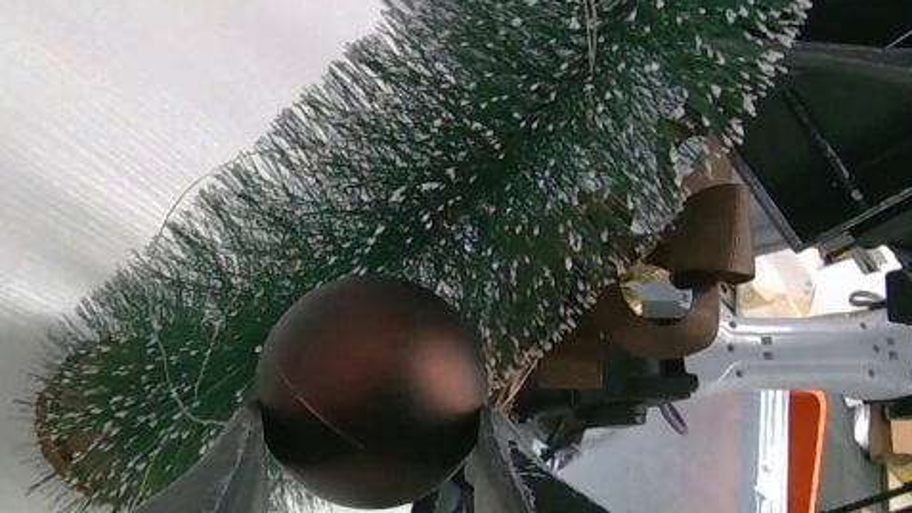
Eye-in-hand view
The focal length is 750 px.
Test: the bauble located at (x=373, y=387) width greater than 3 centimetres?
yes

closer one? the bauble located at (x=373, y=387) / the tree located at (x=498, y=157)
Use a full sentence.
Of the bauble located at (x=373, y=387) and the tree located at (x=498, y=157), the one in front from the camera's view is the bauble.

